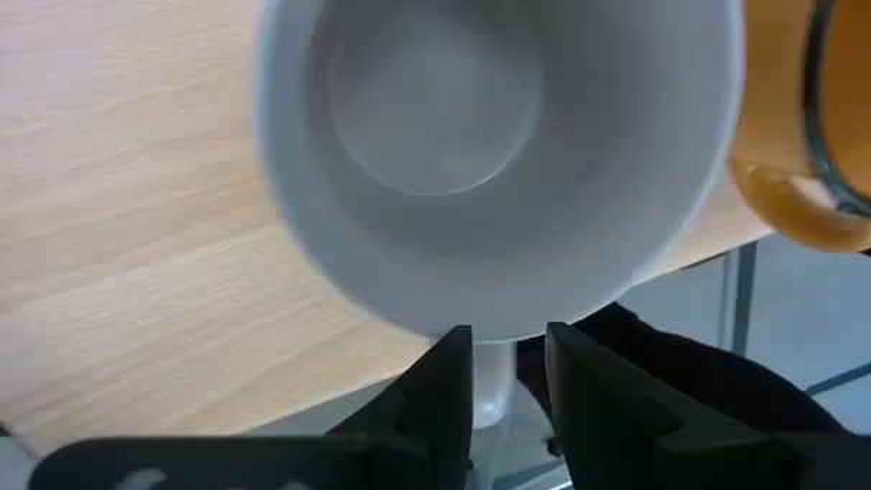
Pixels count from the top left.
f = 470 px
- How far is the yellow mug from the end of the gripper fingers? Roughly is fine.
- 92 mm
